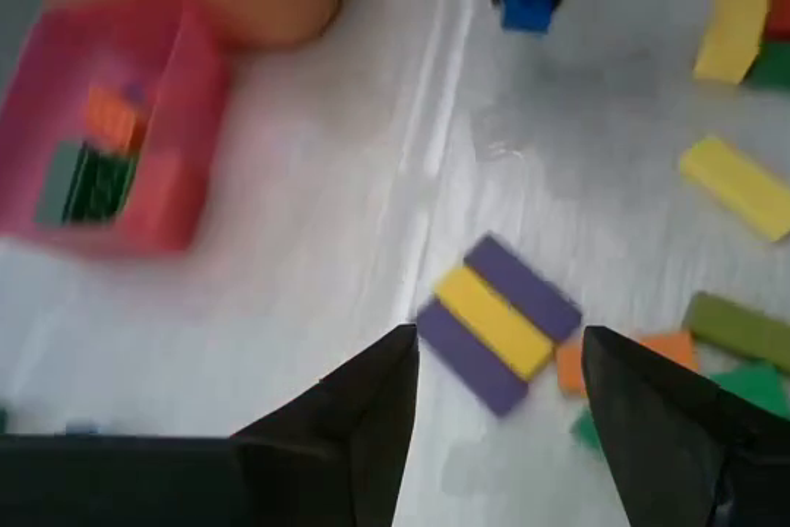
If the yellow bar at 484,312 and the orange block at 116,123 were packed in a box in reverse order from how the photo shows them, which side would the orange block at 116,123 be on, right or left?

right

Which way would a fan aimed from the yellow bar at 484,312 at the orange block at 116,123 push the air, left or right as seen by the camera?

left

